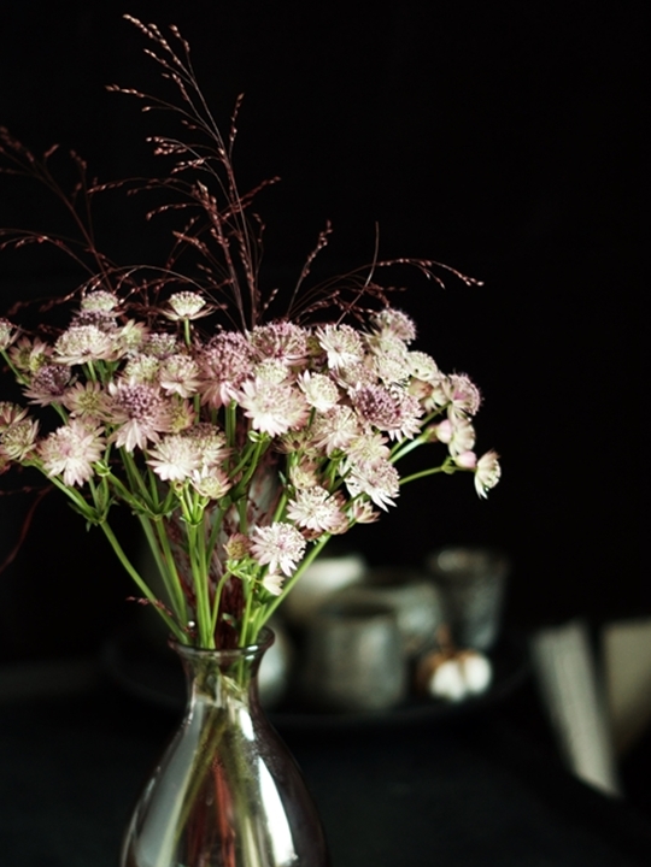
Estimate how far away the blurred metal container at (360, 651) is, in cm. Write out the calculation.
Opposite edges: (355, 603), (355, 713)
Physical span ~ 10.0 cm
Span in pixels = 713 - 603 = 110 px
Focal length ~ 1420 px
Distance = focal length * physical span / span in pixels = 1420 * 10.0 / 110 = 129.1 cm
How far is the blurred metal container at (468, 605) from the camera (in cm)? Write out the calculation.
Opposite edges: (468, 547), (468, 648)
Physical span ~ 10.2 cm
Span in pixels = 648 - 547 = 101 px
Distance = focal length * physical span / span in pixels = 1420 * 10.2 / 101 = 143.4 cm
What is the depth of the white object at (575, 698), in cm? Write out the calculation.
Opposite edges: (569, 623), (607, 794)
Physical span ~ 20.8 cm
Span in pixels = sqrt((607 - 569)**2 + (794 - 623)**2) = 175 px
Distance = focal length * physical span / span in pixels = 1420 * 20.8 / 175 = 168.8 cm
